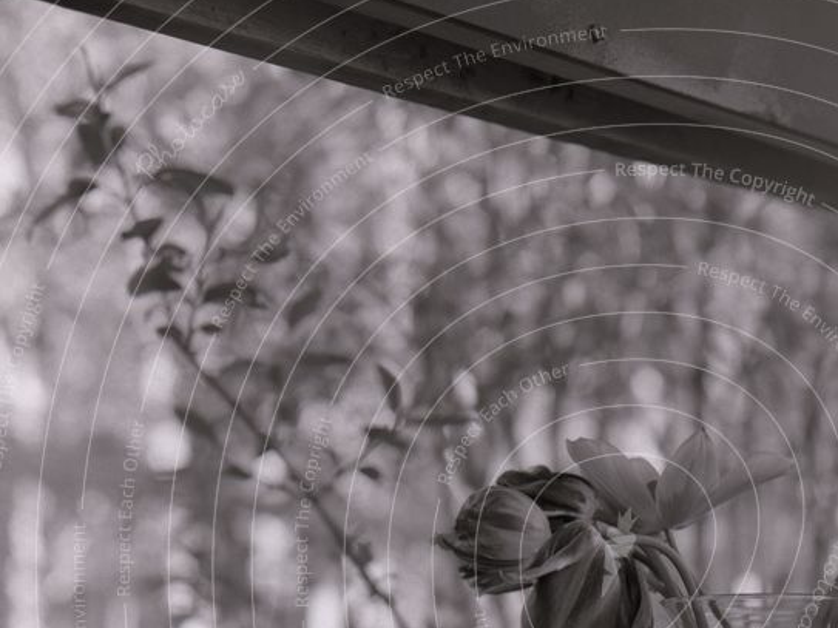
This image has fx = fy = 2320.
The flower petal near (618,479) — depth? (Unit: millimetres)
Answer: approx. 844 mm
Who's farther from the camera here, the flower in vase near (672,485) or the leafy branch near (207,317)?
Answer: the leafy branch
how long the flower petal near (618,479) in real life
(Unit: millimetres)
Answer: approx. 46 mm
